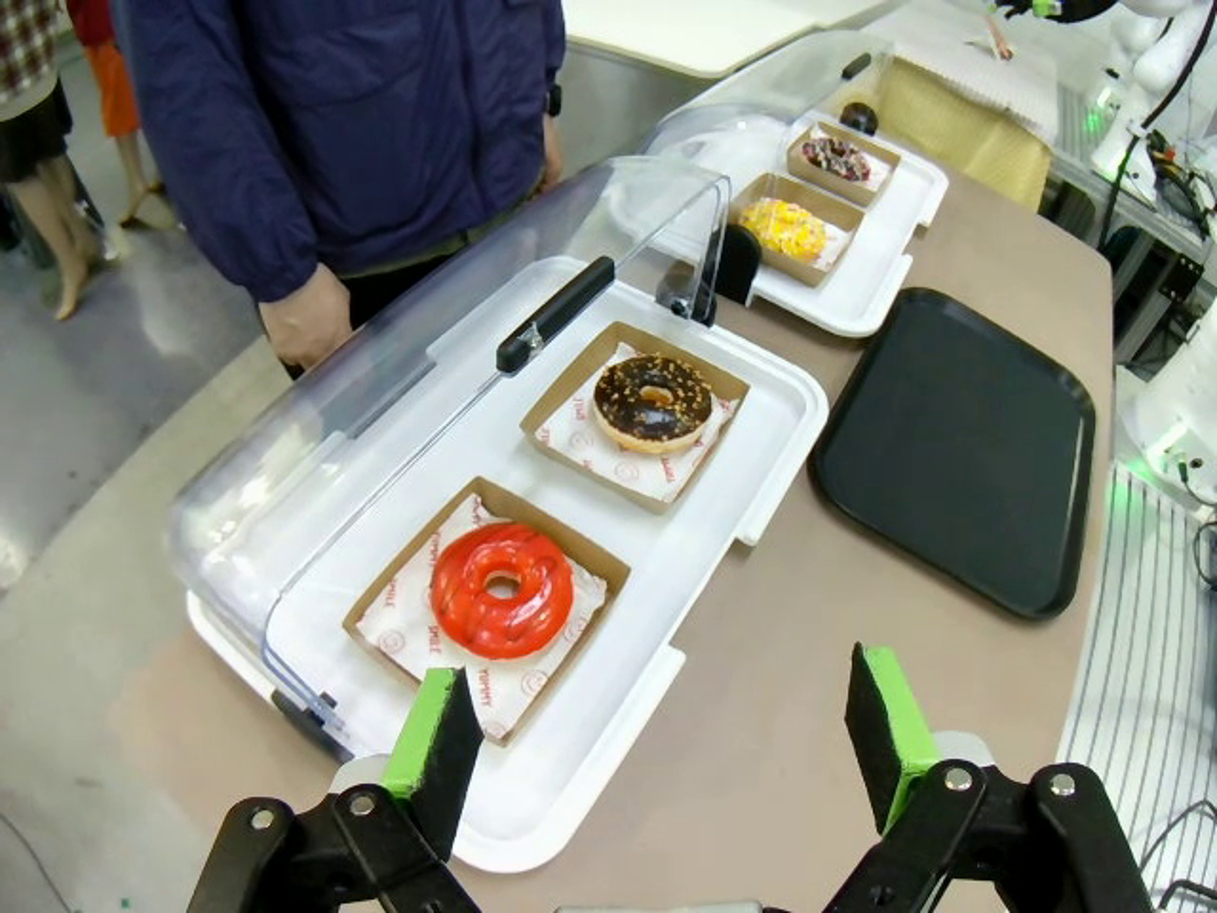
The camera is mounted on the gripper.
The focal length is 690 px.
Does the donut located at (491,626) surpass 9 in in width?
no
Which is the closer of the two, the black tray located at (957,442) or the white tray located at (535,788)?
white tray
Kindly provide the distance between the black tray located at (957,442) and the donut located at (491,626). (in inches) Digits only.
17.7
What's the z-distance of the donut located at (491,626) from the camera? (in inches) Digits only.
16.0
